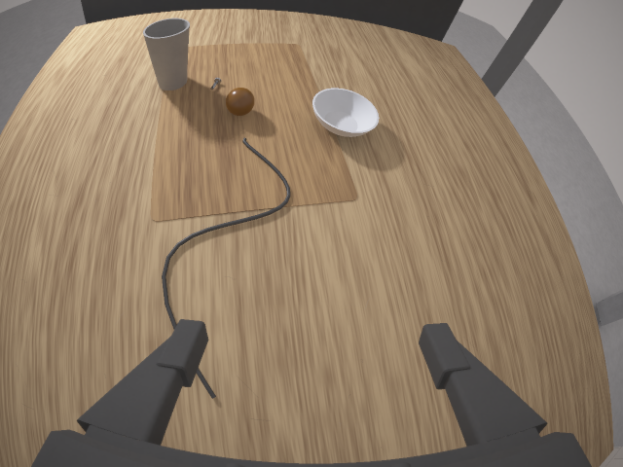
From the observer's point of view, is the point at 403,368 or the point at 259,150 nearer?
the point at 403,368

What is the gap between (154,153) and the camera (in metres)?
0.37

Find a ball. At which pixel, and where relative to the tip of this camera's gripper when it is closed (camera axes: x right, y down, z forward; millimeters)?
(239, 101), offset (-100, -219, 285)

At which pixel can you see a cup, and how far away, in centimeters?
(168, 52), 35.5 centimeters

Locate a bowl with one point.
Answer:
(345, 112)

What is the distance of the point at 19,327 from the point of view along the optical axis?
0.749 feet

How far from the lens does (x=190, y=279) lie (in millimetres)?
306

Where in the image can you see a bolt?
[217, 82]

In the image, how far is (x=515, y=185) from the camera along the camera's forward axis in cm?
49.3

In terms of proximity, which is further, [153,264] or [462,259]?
[462,259]

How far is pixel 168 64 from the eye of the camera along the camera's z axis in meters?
0.38

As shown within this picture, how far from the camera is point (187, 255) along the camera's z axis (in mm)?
317

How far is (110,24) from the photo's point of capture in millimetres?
510

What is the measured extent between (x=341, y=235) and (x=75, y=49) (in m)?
0.71

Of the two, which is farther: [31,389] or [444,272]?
[444,272]

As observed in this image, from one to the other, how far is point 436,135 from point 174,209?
444mm

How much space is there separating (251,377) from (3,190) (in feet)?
1.50

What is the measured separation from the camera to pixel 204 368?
26.8 centimetres

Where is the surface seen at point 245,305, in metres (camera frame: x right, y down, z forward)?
(-0.068, 0.075, 0.306)

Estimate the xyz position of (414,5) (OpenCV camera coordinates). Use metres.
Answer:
(0.308, -0.685, 0.702)

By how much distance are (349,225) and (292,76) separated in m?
0.30
